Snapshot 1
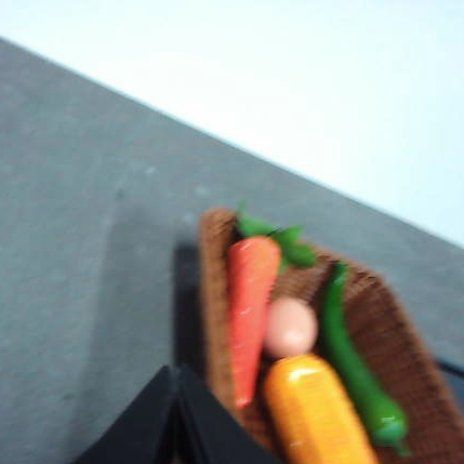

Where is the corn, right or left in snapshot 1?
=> right
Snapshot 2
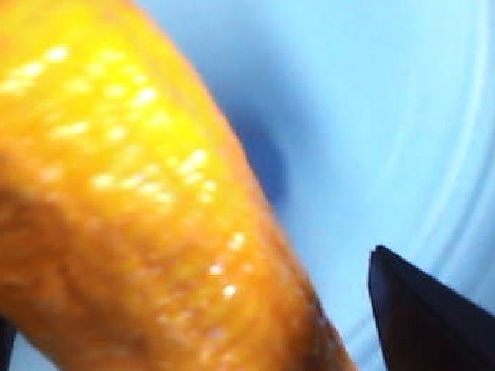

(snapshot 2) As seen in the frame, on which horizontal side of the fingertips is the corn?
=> left
